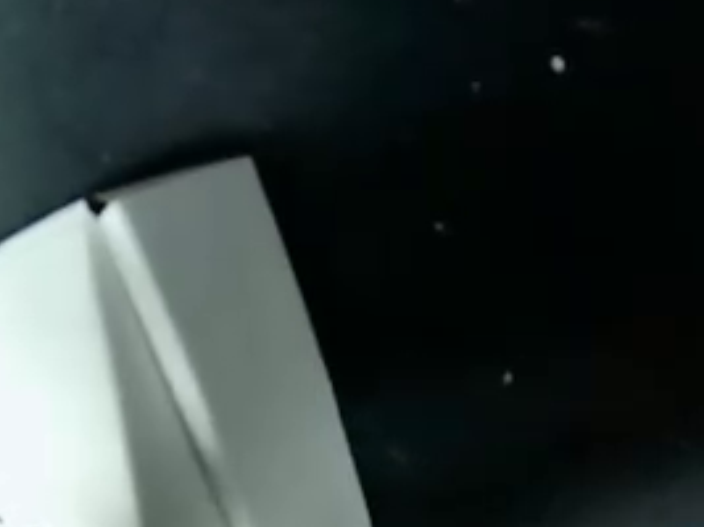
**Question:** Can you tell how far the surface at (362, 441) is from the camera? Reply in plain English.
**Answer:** Judging by eye, the surface at (362, 441) is 0.121 meters from the camera.

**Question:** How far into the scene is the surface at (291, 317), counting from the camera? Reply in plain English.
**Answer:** The depth of the surface at (291, 317) is 0.109 meters.

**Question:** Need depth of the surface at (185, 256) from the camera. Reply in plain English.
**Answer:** The depth at the surface at (185, 256) is 0.086 meters.

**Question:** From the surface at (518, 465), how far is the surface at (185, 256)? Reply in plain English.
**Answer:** The surface at (518, 465) and the surface at (185, 256) sit about 0.078 meters from each other.

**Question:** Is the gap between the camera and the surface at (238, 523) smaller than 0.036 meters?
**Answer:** nope

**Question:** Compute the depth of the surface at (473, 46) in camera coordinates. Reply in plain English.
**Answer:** The surface at (473, 46) appears at a camera distance of 0.086 meters.

